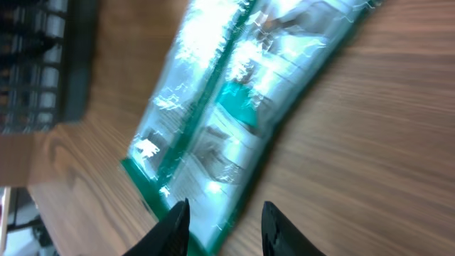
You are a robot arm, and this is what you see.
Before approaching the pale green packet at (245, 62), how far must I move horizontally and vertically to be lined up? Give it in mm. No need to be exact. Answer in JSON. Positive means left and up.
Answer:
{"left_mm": -13, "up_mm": 46}
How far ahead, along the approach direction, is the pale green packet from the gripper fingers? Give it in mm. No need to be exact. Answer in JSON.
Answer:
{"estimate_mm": 88}
